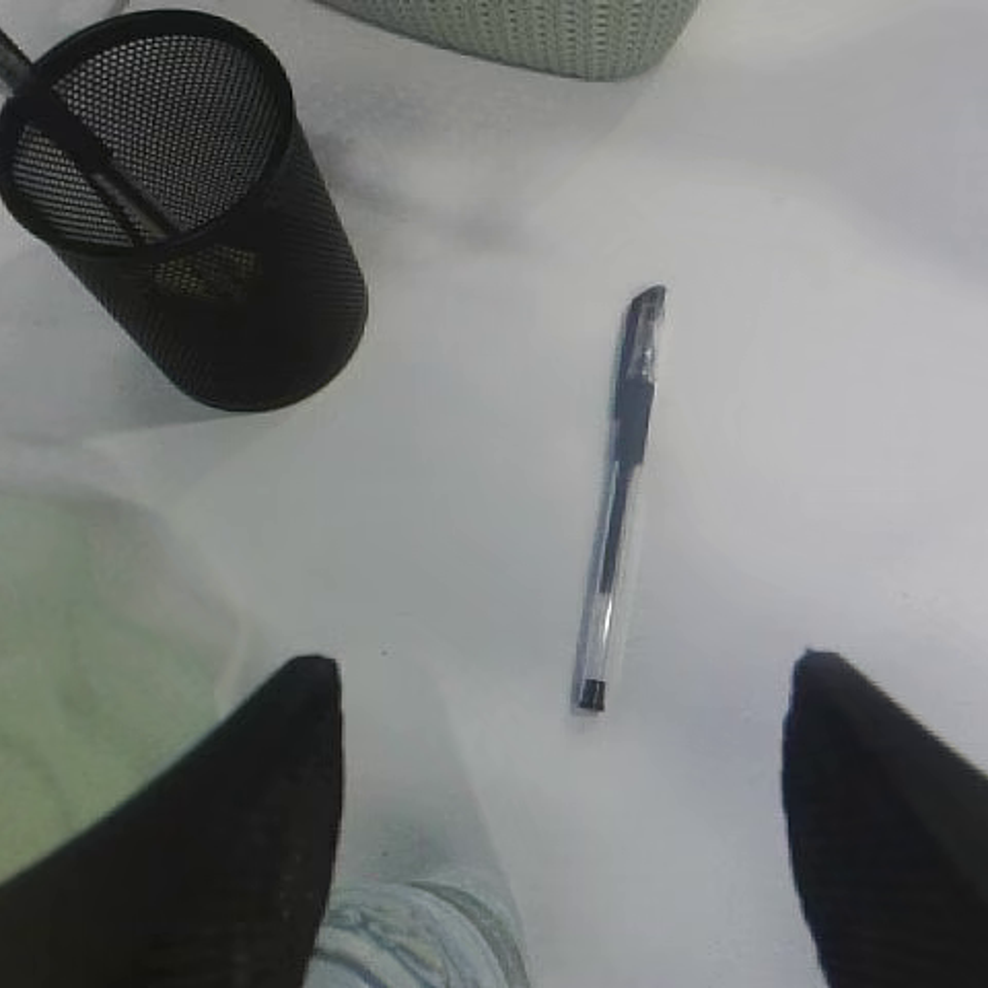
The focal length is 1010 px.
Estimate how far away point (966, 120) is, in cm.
39.5
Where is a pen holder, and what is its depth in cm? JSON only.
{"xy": [184, 206], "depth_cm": 35.0}
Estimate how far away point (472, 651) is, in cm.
32.8
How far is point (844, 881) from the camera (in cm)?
9.9
